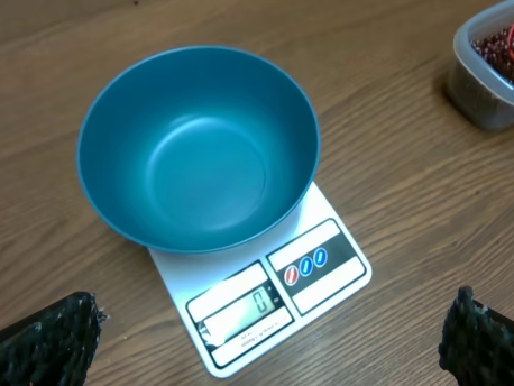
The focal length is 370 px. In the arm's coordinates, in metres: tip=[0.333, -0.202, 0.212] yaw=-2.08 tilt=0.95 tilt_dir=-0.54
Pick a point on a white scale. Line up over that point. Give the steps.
White scale: at (287, 291)
Where the gripper would land: (262, 355)
Error right in the image: about 0.019 m
Error up in the image: about 0.047 m
Image right, in the arm's axes = (cos(yaw), sin(yaw)) = (cos(-2.08), sin(-2.08)) = (-0.487, -0.873)
Image up, in the arm's axes = (-sin(yaw), cos(yaw)) = (0.873, -0.487)
Move = error right * image right + error up * image up = 0.019 * (-0.487, -0.873) + 0.047 * (0.873, -0.487) = (0.032, -0.039) m
Goal = tip + move = (0.333, -0.202) + (0.032, -0.039) = (0.365, -0.241) m
Length of the move = sqrt(0.032^2 + (-0.039)^2) = 0.050 m
Lined up before the move (within 0.02 m)? 0.050 >= 0.02, so no
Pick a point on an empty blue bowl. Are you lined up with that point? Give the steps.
Empty blue bowl: at (198, 150)
Where the gripper would land: (262, 355)
Error right in the image: about -0.061 m
Error up in the image: about 0.160 m
Image right, in the arm's axes = (cos(yaw), sin(yaw)) = (cos(-2.08), sin(-2.08)) = (-0.487, -0.873)
Image up, in the arm's axes = (-sin(yaw), cos(yaw)) = (0.873, -0.487)
Move = error right * image right + error up * image up = -0.061 * (-0.487, -0.873) + 0.160 * (0.873, -0.487) = (0.169, -0.025) m
Goal = tip + move = (0.333, -0.202) + (0.169, -0.025) = (0.502, -0.227) m
Length of the move = sqrt(0.169^2 + (-0.025)^2) = 0.171 m
Lined up (within 0.02 m)? 0.171 >= 0.02, so no
